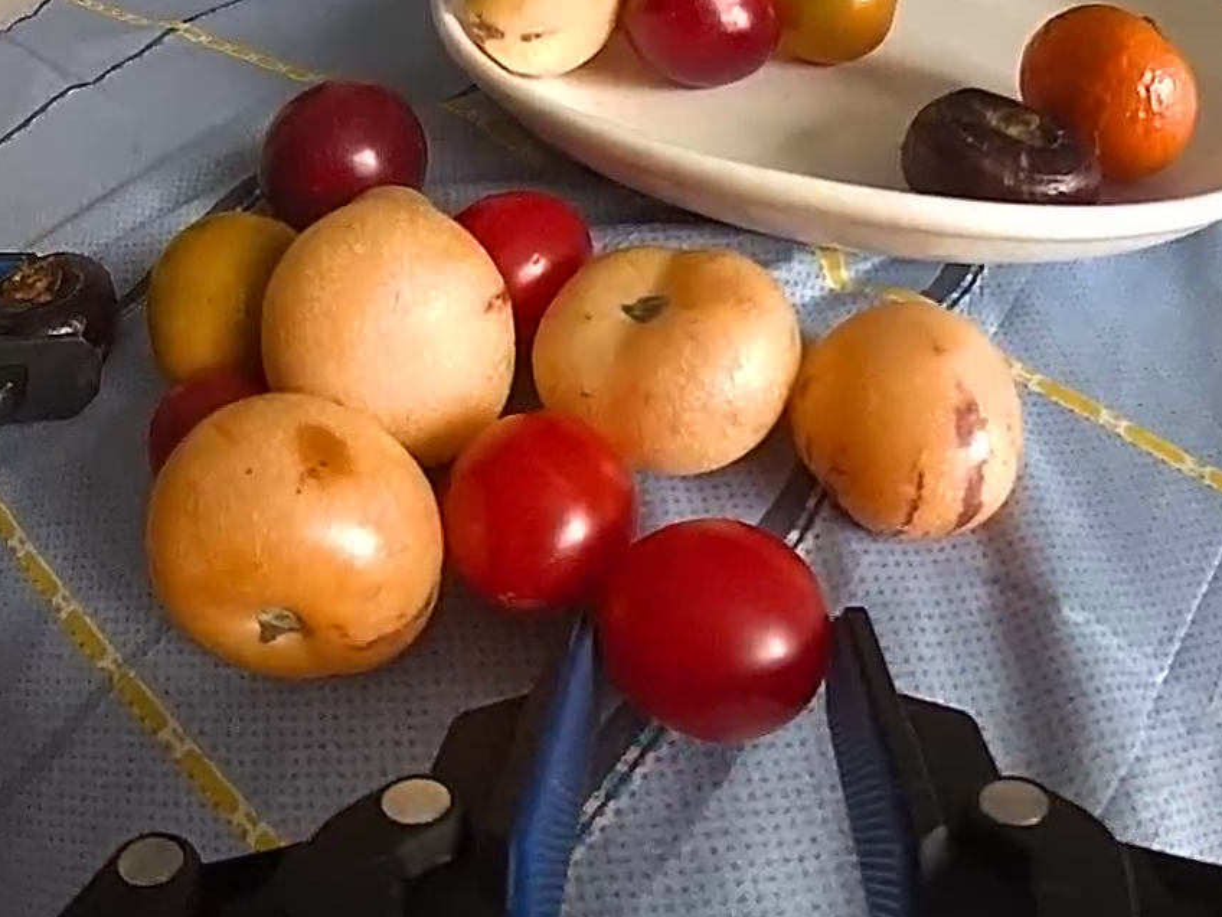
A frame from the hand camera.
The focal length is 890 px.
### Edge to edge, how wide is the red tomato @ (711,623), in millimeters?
~31 mm

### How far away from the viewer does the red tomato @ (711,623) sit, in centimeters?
~10.9 cm

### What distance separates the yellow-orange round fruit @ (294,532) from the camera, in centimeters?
~10.3 cm

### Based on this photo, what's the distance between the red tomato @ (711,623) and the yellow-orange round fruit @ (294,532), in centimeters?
~5.4 cm

